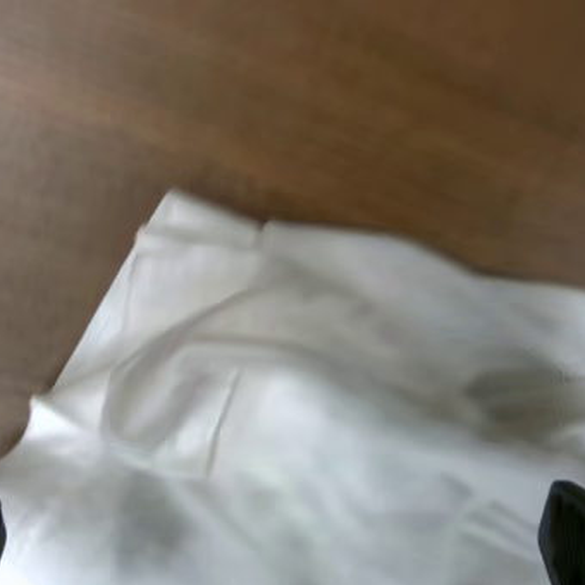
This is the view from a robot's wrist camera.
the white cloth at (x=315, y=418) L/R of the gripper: Right
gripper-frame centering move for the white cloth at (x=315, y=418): Right: 1 cm, down: 3 cm
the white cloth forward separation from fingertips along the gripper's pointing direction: 7 cm
